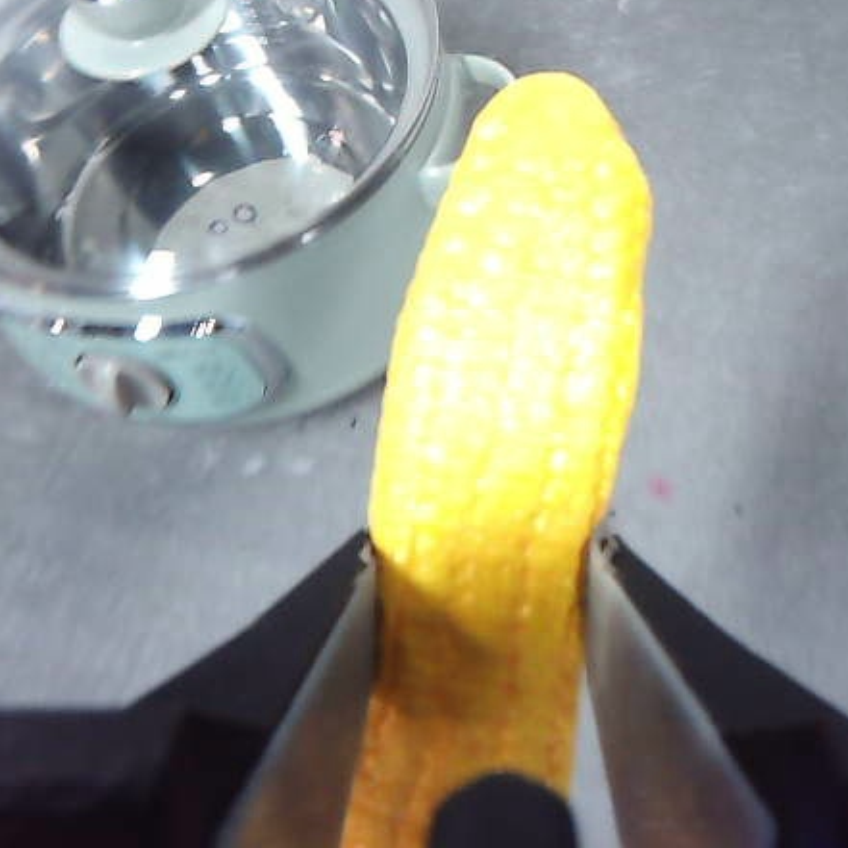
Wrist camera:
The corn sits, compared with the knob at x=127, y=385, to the right in the photo.
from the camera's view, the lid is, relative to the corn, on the left.
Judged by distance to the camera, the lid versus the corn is farther.
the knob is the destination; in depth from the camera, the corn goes farther
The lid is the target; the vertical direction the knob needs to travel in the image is up.
